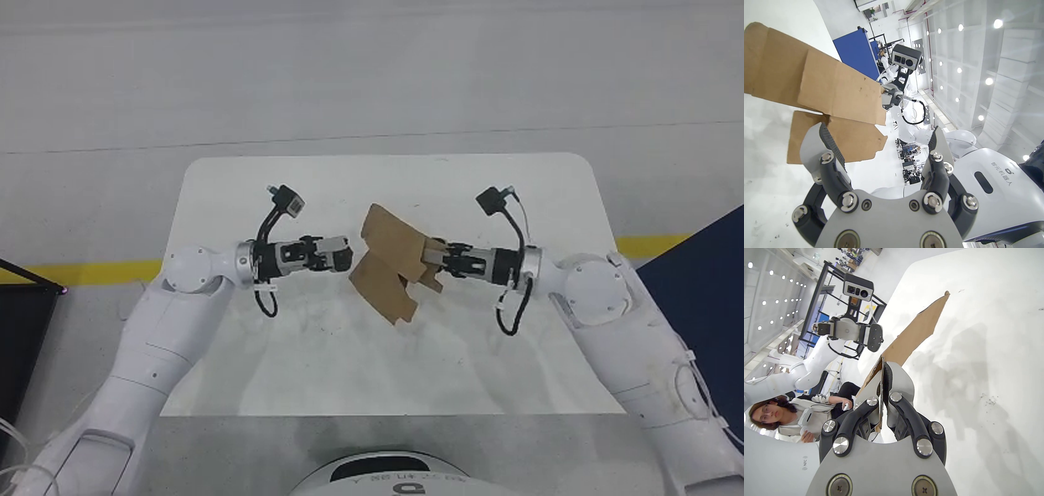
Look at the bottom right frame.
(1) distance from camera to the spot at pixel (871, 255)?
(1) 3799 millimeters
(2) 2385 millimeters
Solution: 1
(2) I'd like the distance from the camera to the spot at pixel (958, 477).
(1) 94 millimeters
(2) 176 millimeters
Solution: 2
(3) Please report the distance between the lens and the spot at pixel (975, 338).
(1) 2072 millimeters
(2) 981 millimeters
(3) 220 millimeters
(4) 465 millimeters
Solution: 3
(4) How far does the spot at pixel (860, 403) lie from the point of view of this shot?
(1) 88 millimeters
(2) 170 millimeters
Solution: 1
